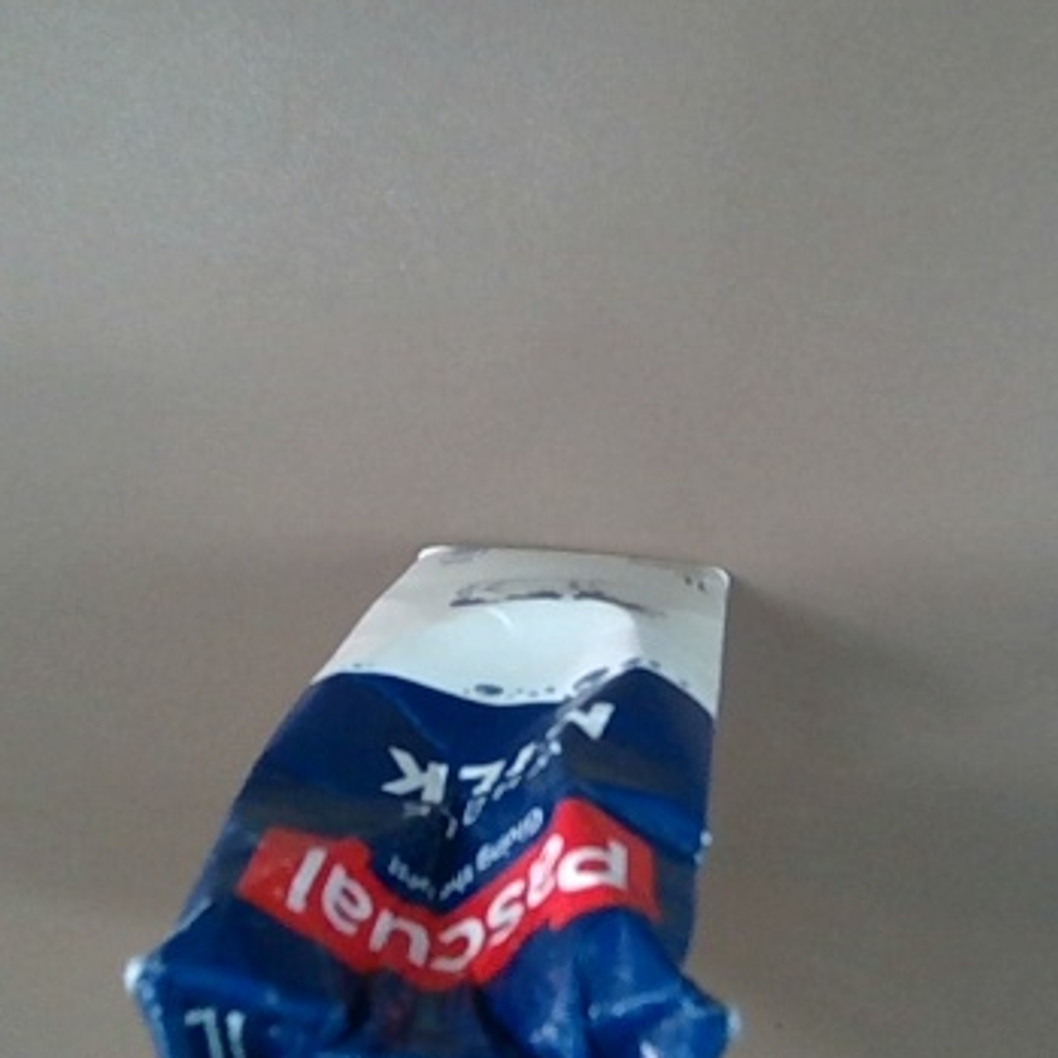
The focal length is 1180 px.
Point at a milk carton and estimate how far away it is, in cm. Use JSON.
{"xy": [483, 865], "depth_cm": 12.9}
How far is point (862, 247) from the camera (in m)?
0.259
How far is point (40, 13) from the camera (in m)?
0.276
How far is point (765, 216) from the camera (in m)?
0.261
